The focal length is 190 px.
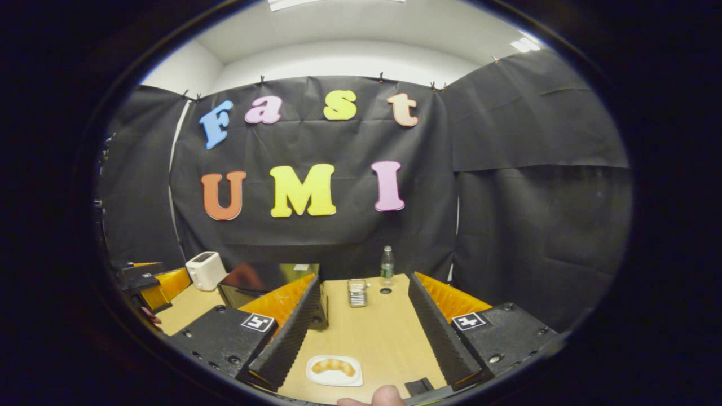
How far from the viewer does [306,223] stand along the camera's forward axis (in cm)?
91.6

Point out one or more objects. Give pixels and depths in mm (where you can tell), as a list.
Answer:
- small white plate (334,370)
- oven (265,285): 434 mm

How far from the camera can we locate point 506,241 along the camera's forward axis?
67.0 cm

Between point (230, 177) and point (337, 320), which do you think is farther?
point (230, 177)

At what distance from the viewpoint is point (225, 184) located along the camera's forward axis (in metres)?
0.773

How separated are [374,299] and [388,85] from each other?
56.32 inches

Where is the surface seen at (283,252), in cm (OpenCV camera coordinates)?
(-42.2, 27.5, 88.8)

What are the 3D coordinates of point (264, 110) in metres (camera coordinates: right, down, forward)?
(-0.580, -0.655, 0.815)

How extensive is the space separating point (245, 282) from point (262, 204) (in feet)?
1.786

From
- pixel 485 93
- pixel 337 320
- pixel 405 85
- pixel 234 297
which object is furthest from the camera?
pixel 405 85

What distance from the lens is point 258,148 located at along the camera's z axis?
83.8 cm

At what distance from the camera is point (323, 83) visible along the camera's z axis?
89.3cm

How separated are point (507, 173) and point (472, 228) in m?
0.415

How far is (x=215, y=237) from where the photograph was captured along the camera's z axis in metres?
0.732

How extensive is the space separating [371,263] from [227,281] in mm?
744

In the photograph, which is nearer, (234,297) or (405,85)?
(234,297)

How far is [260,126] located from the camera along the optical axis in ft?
2.720

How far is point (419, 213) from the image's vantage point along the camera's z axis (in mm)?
1021
